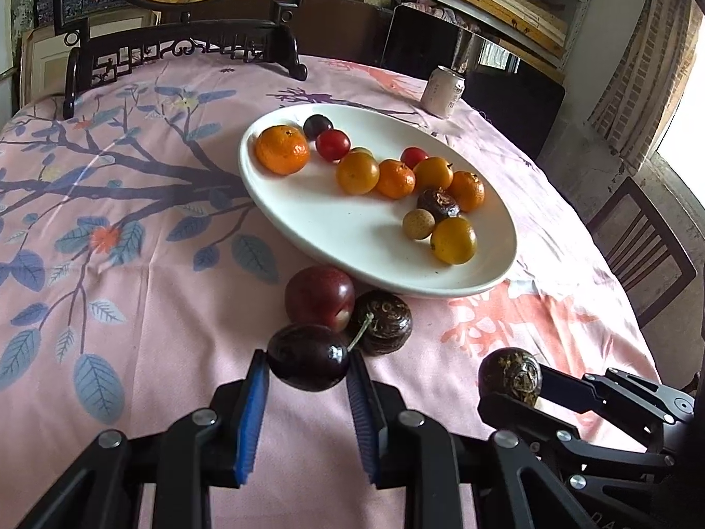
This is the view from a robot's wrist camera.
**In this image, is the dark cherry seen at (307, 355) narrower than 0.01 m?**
no

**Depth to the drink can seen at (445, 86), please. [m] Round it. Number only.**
0.44

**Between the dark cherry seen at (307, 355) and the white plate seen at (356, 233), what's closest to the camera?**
dark cherry

